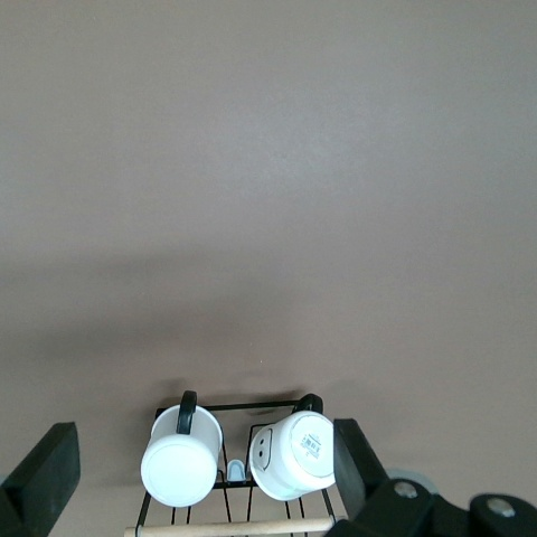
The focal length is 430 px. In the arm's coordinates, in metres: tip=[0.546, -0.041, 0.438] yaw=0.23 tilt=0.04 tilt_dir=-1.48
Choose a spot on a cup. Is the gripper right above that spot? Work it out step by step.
Cup: at (179, 464)
Where the gripper would land: (226, 263)
Offset right in the image ≈ -0.053 m
Offset up in the image ≈ -0.206 m
Image right, in the arm's axes = (cos(yaw), sin(yaw)) = (cos(0.23), sin(0.23)) = (0.974, 0.228)
Image up, in the arm's axes = (-sin(yaw), cos(yaw)) = (-0.228, 0.974)
Move = offset right × image right + offset up × image up = -0.053 × (0.974, 0.228) + (-0.206) × (-0.228, 0.974) = (-0.005, -0.213) m
New position = tip + move = (0.546, -0.041) + (-0.005, -0.213) = (0.541, -0.254) m
Length of the move = √((-0.005)² + (-0.213)²) = 0.213 m
Lined up (within 0.02 m)? 0.213 ≥ 0.02, so no
